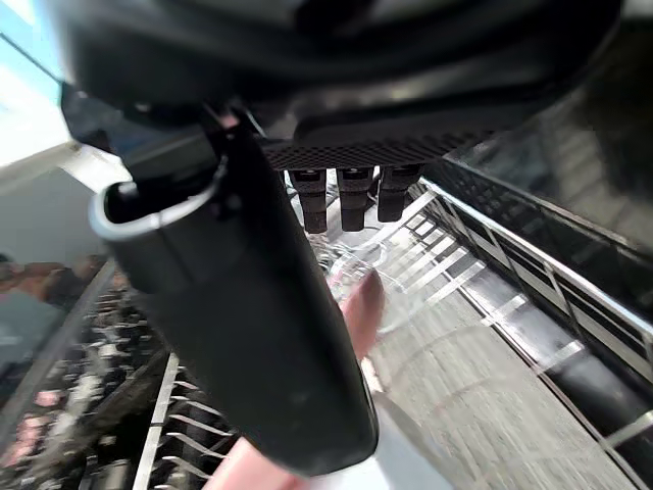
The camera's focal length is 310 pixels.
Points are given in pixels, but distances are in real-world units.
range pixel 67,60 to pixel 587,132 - 21.0cm
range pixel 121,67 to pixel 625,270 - 19.2cm
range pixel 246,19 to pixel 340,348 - 6.3cm
